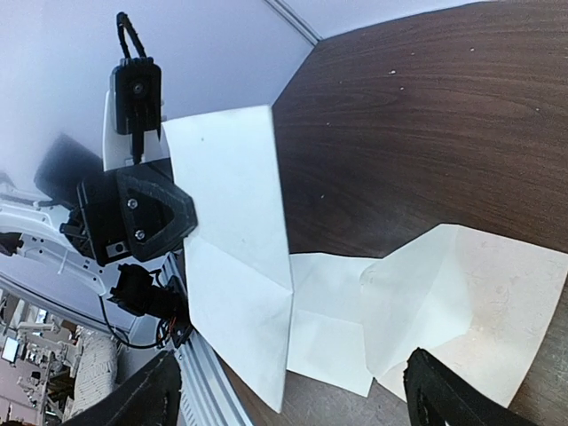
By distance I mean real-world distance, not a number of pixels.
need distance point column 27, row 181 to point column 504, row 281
Approximately 85.1 centimeters.

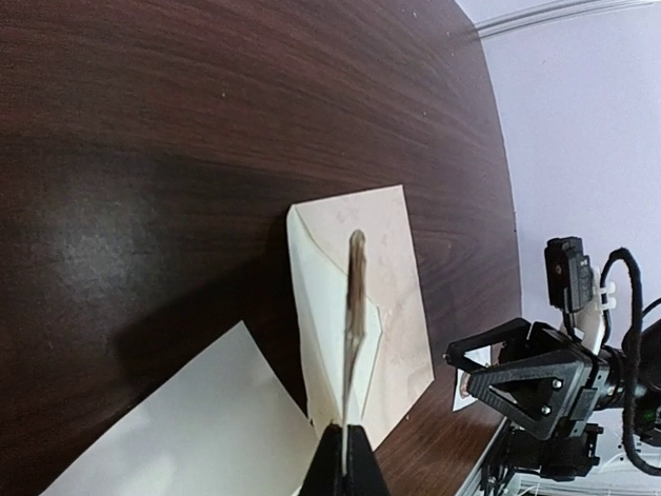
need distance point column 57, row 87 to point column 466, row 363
Approximately 31.1 centimeters.

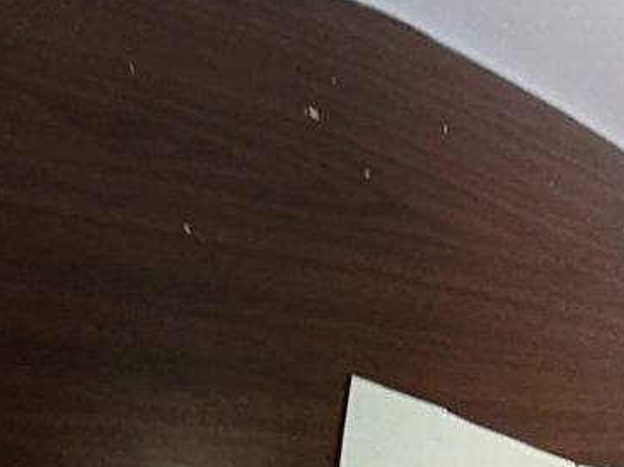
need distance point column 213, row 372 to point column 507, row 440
Approximately 19.4 centimeters.

